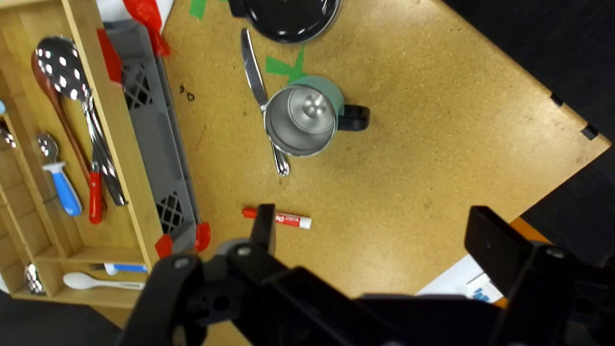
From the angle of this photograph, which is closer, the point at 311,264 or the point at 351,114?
the point at 351,114

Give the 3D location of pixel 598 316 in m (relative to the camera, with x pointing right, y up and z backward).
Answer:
(0.093, -0.045, -0.113)

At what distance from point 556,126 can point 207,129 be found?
50.9cm

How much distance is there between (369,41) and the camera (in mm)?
477

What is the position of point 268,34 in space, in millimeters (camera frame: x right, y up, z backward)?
(-48, 175, -441)

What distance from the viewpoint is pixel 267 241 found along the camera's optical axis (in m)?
0.126

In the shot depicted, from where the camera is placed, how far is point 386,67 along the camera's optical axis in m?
0.485

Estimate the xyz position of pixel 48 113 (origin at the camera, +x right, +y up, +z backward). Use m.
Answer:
(-0.343, 0.082, -0.469)

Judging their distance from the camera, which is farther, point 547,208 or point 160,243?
point 547,208

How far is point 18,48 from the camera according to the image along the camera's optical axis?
17.40 inches

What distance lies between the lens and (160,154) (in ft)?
1.840

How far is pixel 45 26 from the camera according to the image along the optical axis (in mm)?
424

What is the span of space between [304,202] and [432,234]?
22.0 cm

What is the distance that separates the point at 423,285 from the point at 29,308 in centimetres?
82.1

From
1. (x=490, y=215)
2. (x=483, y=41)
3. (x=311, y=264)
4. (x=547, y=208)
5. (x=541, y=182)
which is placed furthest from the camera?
(x=547, y=208)

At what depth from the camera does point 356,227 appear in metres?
0.606

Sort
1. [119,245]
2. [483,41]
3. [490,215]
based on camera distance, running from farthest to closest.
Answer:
[119,245] → [483,41] → [490,215]

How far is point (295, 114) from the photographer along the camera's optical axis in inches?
19.01

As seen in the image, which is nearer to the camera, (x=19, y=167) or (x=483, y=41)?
(x=483, y=41)

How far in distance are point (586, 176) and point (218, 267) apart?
153.4 centimetres

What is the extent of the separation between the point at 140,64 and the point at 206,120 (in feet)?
0.410

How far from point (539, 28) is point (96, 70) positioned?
1.218 m

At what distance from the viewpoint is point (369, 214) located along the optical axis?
58.8cm
